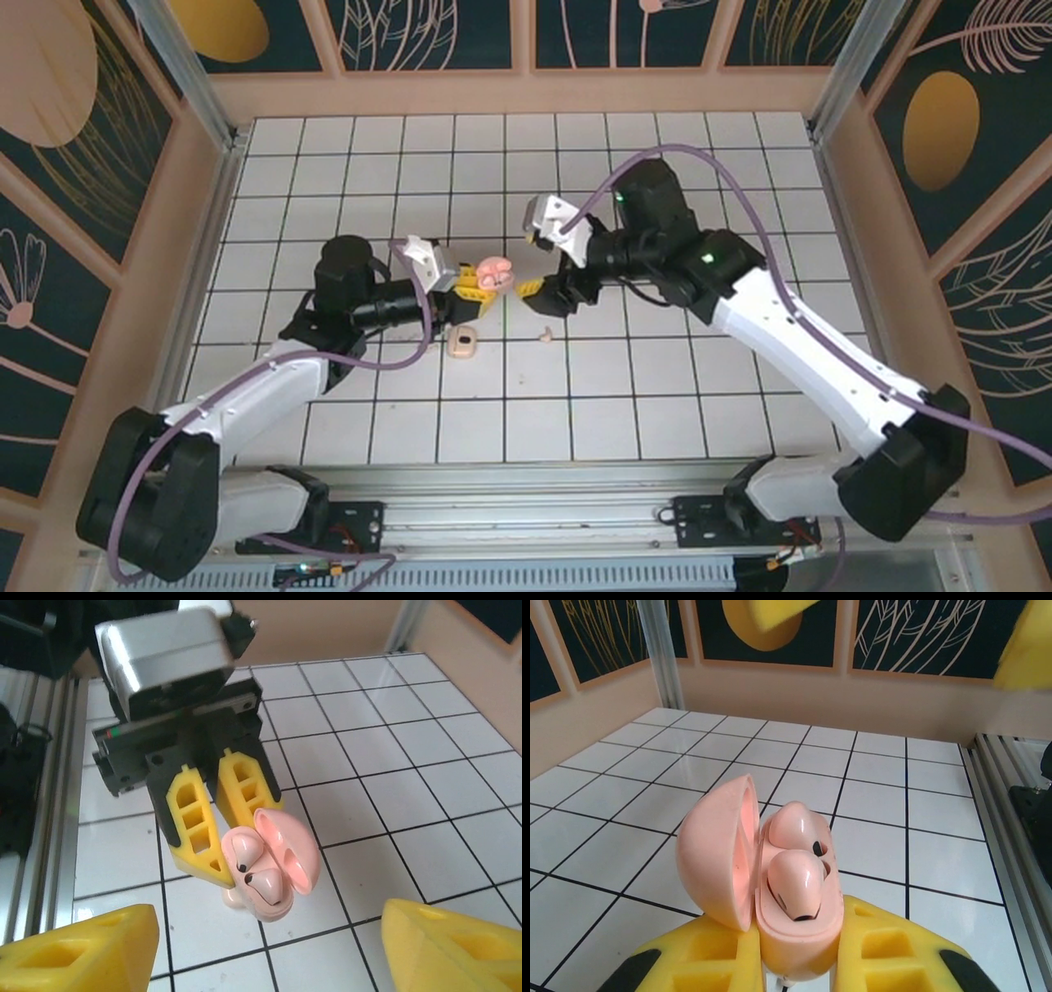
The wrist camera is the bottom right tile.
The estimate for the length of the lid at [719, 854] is 1.3 inches.
